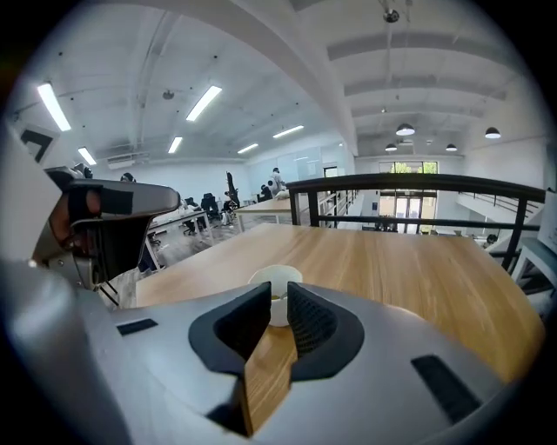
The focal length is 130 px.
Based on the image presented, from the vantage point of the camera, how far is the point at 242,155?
6200mm

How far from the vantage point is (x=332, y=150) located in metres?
4.796

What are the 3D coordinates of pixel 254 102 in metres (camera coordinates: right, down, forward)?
(-0.742, -3.556, 3.163)

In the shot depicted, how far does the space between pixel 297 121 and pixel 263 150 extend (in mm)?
2050

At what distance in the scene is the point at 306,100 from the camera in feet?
10.684

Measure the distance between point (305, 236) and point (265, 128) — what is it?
5.994 meters

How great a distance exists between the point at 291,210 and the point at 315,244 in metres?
0.427

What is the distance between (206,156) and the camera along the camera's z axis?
503.0cm

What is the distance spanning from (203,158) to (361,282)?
6.637m

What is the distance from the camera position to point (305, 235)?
2.118ft

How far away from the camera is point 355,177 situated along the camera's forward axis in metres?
0.600

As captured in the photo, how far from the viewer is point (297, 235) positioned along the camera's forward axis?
2.140ft

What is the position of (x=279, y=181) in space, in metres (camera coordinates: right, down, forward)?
(0.024, -1.298, 4.267)

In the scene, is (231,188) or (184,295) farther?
(231,188)

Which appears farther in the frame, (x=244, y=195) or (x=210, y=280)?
(x=244, y=195)

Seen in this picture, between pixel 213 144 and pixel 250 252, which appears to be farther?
pixel 213 144

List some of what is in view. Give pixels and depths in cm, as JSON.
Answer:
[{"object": "cup", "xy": [287, 274], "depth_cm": 26.6}]

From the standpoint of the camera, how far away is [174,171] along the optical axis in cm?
435.3
